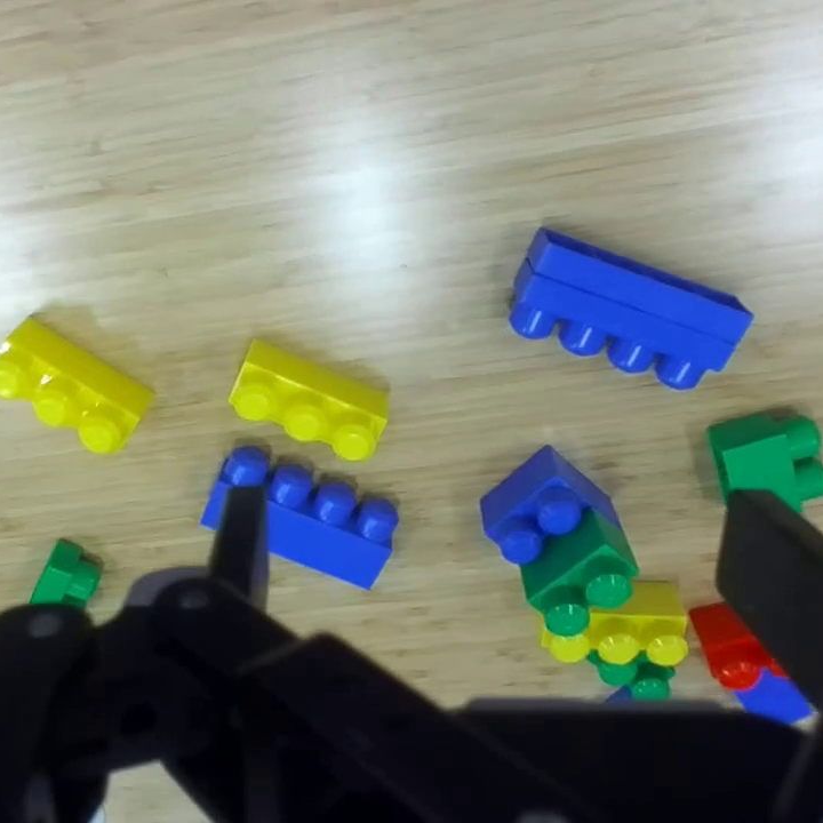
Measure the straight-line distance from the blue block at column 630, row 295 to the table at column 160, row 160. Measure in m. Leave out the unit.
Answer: 0.285
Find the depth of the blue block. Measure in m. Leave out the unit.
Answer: 0.480
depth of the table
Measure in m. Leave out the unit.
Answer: 0.495
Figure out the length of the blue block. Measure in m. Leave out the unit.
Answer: 0.136
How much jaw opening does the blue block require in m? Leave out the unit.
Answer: 0.061
